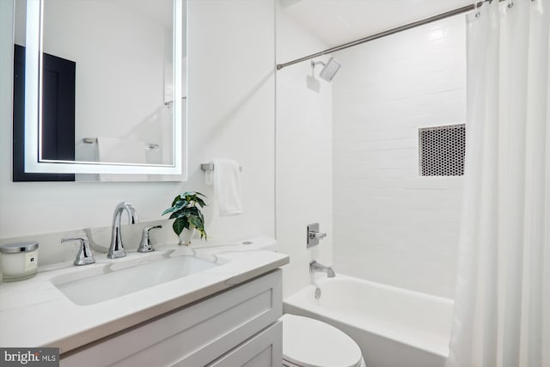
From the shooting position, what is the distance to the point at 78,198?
3.08ft

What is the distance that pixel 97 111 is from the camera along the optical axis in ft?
3.33

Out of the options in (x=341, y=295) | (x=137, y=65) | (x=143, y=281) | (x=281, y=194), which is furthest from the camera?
(x=341, y=295)

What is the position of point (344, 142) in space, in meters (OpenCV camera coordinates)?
(0.61, -0.37, 2.43)

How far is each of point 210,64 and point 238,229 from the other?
0.90 metres

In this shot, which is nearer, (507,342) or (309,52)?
(507,342)

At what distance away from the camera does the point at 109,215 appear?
1004 mm

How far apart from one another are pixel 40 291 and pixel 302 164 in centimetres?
169

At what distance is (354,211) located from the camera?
93.1 inches

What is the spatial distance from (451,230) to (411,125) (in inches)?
32.6

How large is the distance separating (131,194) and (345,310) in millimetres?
1880

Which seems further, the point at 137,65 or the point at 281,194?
the point at 281,194

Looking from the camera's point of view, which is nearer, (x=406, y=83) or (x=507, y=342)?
(x=507, y=342)

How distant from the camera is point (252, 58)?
5.50 feet

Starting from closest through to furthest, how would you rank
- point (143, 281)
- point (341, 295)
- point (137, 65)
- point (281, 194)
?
1. point (143, 281)
2. point (137, 65)
3. point (281, 194)
4. point (341, 295)

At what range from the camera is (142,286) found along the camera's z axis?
37.7 inches

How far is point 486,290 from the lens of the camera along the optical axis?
3.93 ft

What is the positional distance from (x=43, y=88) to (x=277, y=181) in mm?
1279

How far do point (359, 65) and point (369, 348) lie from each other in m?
2.11

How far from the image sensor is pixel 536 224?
1087 mm

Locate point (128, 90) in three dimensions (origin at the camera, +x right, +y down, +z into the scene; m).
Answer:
(-0.59, -0.38, 1.11)

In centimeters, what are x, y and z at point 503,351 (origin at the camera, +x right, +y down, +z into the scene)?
(97, 71, 116)

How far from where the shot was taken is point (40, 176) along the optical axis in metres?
0.86
